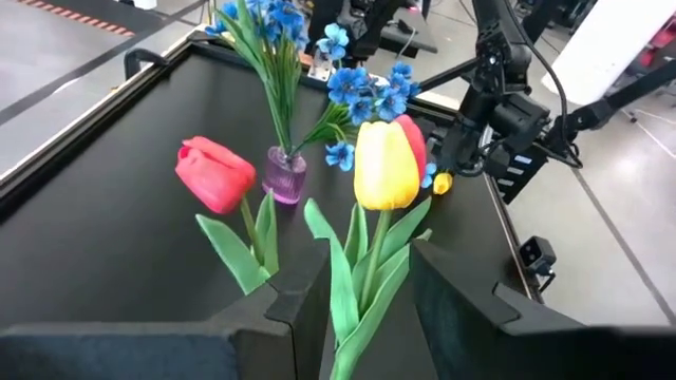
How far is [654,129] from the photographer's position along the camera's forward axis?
4228mm

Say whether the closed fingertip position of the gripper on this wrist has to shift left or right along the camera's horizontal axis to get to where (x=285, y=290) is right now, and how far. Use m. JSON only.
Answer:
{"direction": "left", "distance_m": 0.021}

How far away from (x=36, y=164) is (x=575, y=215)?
289.1cm

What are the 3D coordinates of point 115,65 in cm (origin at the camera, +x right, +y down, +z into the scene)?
(-143.6, -81.2, 215.6)

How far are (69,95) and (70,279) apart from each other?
2.016m

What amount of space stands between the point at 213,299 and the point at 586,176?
11.107 feet

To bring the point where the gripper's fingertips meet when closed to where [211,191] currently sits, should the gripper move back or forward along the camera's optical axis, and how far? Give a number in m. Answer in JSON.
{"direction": "forward", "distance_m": 0.074}

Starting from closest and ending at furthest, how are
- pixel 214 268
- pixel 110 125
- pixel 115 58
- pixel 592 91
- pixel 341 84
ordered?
pixel 341 84 → pixel 214 268 → pixel 110 125 → pixel 115 58 → pixel 592 91

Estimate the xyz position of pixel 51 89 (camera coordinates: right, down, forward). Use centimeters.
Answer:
(-159.0, -57.2, 185.6)

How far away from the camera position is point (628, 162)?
334.9 centimetres

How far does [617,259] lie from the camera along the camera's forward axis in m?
2.202

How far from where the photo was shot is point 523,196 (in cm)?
243.7

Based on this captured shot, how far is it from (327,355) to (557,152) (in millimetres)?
857

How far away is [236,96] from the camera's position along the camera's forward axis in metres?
0.709

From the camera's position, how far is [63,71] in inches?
78.30

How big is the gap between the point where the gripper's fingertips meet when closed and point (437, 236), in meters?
0.495

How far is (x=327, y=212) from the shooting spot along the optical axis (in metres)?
0.547

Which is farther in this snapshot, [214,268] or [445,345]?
[214,268]

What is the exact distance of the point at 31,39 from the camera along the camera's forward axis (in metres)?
2.118

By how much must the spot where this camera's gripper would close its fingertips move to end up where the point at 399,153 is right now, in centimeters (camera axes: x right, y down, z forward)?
(1.5, -3.6, 3.7)

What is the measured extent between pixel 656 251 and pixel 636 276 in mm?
441

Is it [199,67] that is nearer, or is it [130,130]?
[130,130]

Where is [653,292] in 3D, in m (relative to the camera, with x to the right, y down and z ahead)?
(1.895, 0.605, 2.054)

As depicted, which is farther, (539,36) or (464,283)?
(539,36)

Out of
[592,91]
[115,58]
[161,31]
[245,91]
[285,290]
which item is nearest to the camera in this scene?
[285,290]

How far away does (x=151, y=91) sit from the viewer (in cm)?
64.3

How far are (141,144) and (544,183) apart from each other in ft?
9.316
